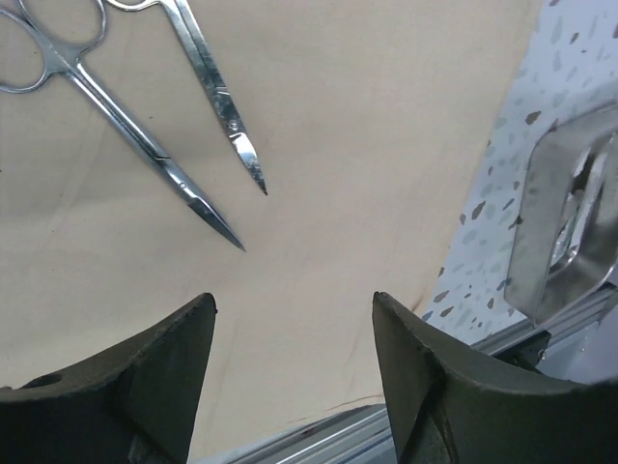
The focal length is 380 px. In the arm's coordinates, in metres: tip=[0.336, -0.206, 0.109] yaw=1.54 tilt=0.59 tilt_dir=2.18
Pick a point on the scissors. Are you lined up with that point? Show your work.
Scissors: pixel (63, 55)
Going straight down, the gripper lands at: (224, 209)
Error right in the picture ~ -0.060 m
Error up in the picture ~ 0.083 m
Picture right, in the arm's axes = (cos(yaw), sin(yaw)) = (cos(1.54), sin(1.54)) = (0.031, 1.000)
Picture up, in the arm's axes = (-sin(yaw), cos(yaw)) = (-1.000, 0.031)
Move = error right * picture right + error up * picture up = -0.060 * (0.031, 1.000) + 0.083 * (-1.000, 0.031) = (-0.085, -0.057) m
New position = tip + move = (0.336, -0.206) + (-0.085, -0.057) = (0.251, -0.263) m
Distance to move = sqrt((-0.085)**2 + (-0.057)**2) = 0.102 m
Lined up (within 0.02 m)? 0.102 >= 0.02, so no
